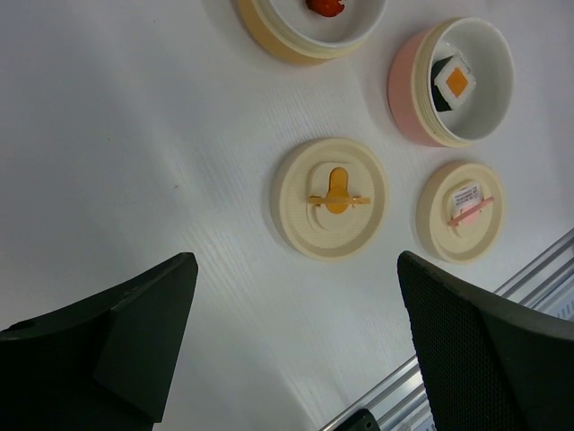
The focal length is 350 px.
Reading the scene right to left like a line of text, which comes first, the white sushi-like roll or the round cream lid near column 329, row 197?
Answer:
the white sushi-like roll
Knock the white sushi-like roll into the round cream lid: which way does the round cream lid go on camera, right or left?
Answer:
left
